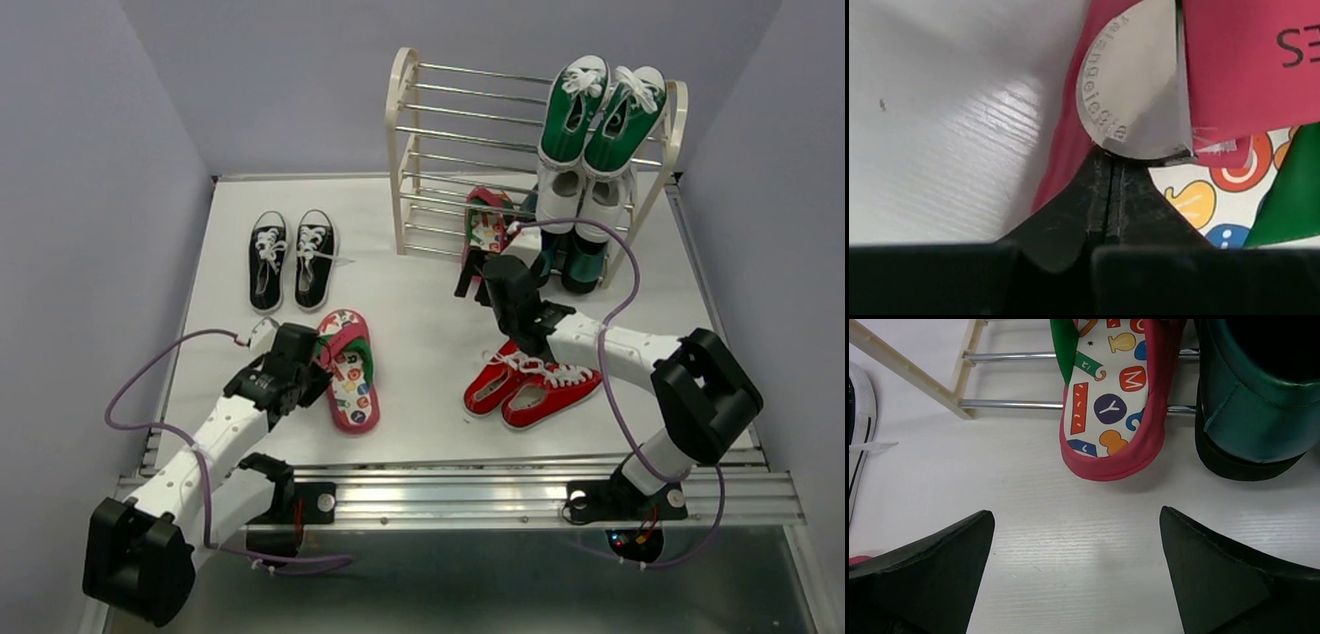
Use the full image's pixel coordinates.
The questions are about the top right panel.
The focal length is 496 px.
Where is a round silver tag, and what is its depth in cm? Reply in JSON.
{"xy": [1132, 75], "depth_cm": 13.1}
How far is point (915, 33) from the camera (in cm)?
15.2
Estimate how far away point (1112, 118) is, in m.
0.128
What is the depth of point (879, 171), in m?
0.164
